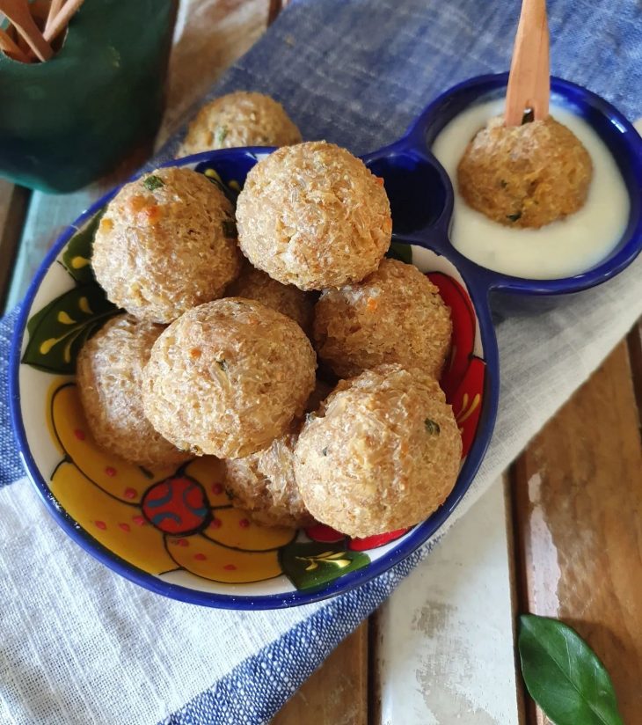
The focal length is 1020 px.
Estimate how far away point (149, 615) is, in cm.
28.0
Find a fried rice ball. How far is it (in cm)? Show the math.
Location: (229, 378)
Endpoints: (148, 415), (308, 340)
Apparent span = √((308 - 148)² + (415 - 340)²) = 177 px
Physical span ≈ 4.2 cm
Depth = focal length × physical span / apparent span = 1020 × 4.2 / 177 = 24.2 cm
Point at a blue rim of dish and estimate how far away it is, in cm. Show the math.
Location: (276, 597)
Endpoints: (12, 407), (477, 471)
Apparent span = √((477 - 12)² + (471 - 407)²) = 469 px
Physical span ≈ 11.5 cm
Depth = focal length × physical span / apparent span = 1020 × 11.5 / 469 = 25.0 cm
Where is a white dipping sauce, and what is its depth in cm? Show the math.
Location: (551, 238)
Endpoints: (432, 150), (616, 243)
Apparent span = √((616 - 432)² + (243 - 150)²) = 206 px
Physical span ≈ 6.2 cm
Depth = focal length × physical span / apparent span = 1020 × 6.2 / 206 = 30.7 cm
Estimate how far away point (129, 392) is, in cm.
26.6
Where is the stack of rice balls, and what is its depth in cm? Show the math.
Location: (271, 336)
Endpoints: (158, 171), (404, 526)
Apparent span = √((404 - 158)² + (526 - 171)²) = 432 px
Physical span ≈ 10.7 cm
Depth = focal length × physical span / apparent span = 1020 × 10.7 / 432 = 25.3 cm
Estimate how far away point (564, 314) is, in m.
0.32
